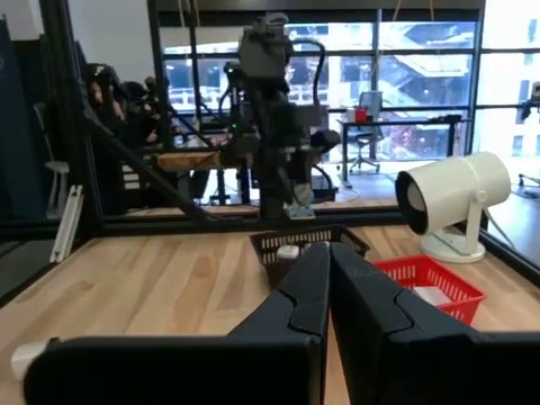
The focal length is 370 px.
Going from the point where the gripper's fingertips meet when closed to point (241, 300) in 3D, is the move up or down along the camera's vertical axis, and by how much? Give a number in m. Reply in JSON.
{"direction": "down", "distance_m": 0.113}

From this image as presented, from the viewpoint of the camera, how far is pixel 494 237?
58.5 cm

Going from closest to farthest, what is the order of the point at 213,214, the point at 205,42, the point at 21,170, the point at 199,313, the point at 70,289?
the point at 199,313
the point at 70,289
the point at 213,214
the point at 21,170
the point at 205,42

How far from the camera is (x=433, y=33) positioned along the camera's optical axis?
12.778 ft

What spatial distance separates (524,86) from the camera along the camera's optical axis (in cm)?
395.9

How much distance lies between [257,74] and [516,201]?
143.76 inches

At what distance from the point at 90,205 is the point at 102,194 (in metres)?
0.035

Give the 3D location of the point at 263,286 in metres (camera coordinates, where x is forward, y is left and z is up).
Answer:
(0.527, 0.008, -0.119)

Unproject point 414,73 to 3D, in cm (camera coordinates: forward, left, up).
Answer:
(401.7, -164.6, 146.5)

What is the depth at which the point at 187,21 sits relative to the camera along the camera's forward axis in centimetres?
366.6

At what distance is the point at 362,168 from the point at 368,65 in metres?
1.149

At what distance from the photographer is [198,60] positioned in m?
3.716

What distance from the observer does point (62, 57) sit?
0.664 meters

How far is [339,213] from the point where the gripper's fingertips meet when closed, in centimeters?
68.0

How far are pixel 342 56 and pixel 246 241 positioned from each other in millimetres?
3797

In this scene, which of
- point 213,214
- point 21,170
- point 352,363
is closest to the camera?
point 352,363

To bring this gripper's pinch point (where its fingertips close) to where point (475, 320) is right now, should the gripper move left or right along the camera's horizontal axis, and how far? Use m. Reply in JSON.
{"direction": "right", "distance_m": 0.224}

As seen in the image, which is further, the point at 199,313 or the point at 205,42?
the point at 205,42

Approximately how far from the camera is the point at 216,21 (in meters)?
3.753

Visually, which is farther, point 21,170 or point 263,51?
point 21,170

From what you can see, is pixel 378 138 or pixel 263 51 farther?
pixel 378 138

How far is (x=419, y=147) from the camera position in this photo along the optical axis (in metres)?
4.167

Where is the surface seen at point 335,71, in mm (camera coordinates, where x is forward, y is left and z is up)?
(4031, -741, 1466)

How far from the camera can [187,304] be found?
19.44 inches

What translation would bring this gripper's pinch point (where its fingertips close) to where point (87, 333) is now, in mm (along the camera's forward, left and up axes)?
(337, 232, -136)

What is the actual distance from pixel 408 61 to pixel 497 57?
101.7 centimetres

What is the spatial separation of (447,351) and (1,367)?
1.601 feet
